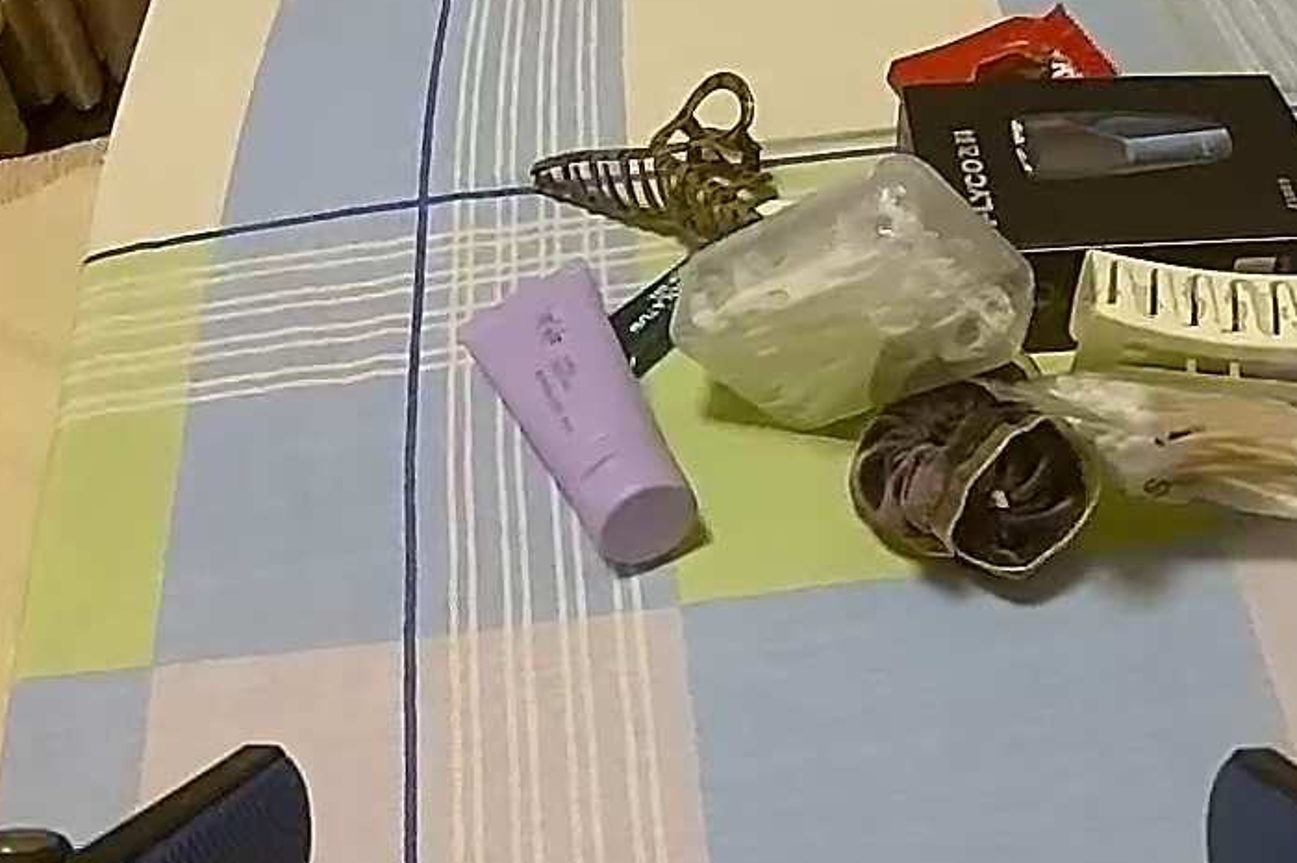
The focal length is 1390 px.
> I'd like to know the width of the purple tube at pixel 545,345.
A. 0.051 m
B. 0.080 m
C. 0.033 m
C. 0.033 m
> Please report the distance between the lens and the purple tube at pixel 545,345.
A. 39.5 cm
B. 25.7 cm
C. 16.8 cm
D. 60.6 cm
A. 39.5 cm
